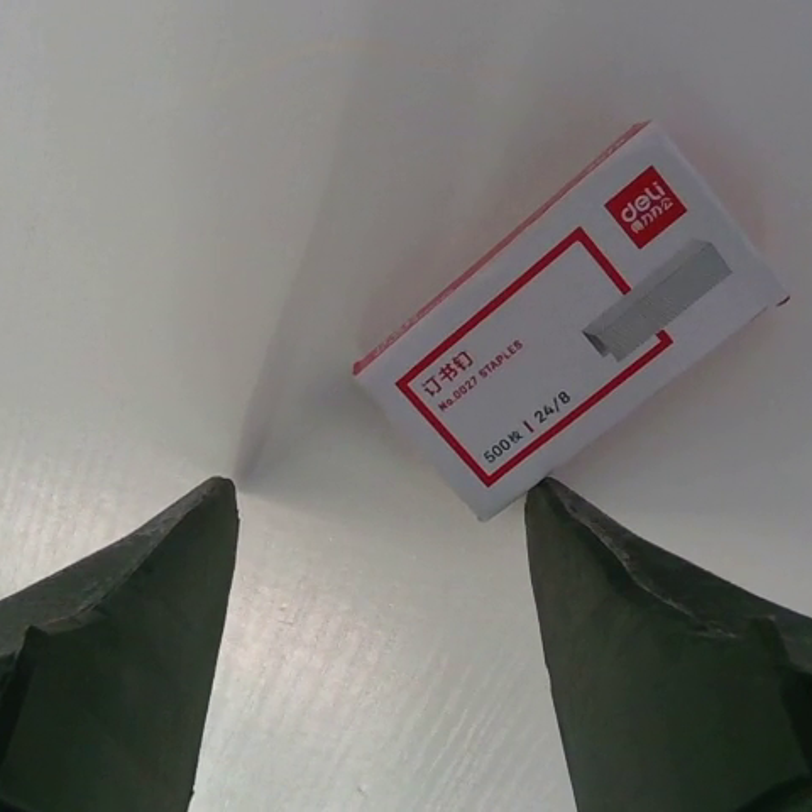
the box at (628, 278) grip opening - 3.7 cm
length estimate for the box at (628, 278) - 6.4 cm
the box at (628, 278) distance to camera - 12.0 cm
